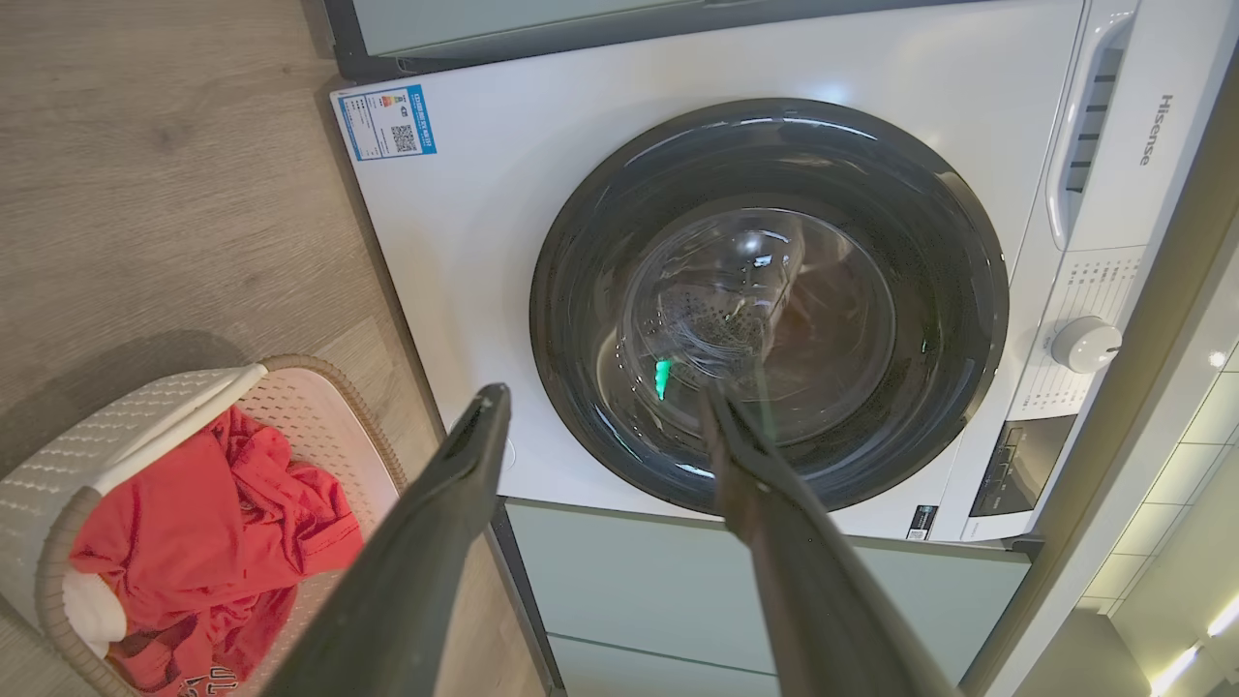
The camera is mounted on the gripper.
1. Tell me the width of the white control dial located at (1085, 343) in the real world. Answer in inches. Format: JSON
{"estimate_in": 2.1}
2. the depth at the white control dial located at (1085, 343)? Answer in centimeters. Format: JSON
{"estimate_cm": 42.9}
